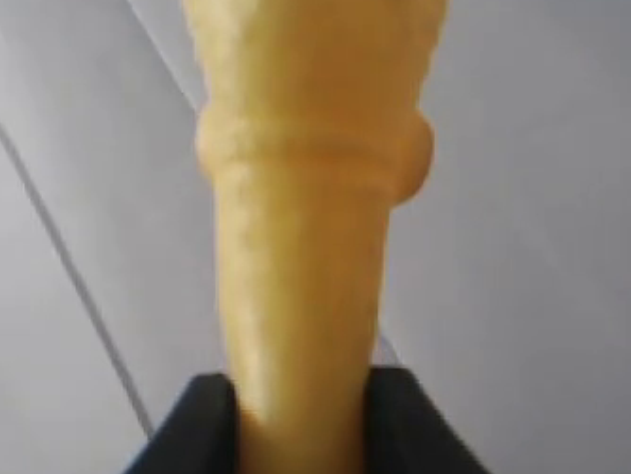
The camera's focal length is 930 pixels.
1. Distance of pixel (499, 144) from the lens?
36.0 cm
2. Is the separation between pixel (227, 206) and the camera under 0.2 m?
yes
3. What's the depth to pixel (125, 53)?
39.5 cm
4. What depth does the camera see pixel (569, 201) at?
36.0 cm
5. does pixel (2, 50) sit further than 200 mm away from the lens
yes
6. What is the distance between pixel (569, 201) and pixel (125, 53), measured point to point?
19.4 cm
